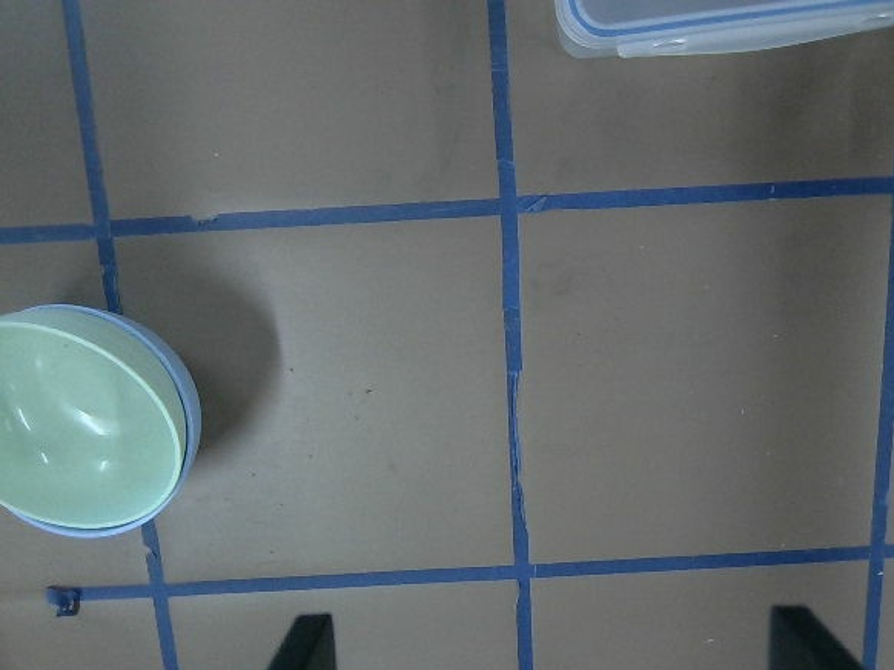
- the green bowl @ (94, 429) lateral side vs the fingertips: left
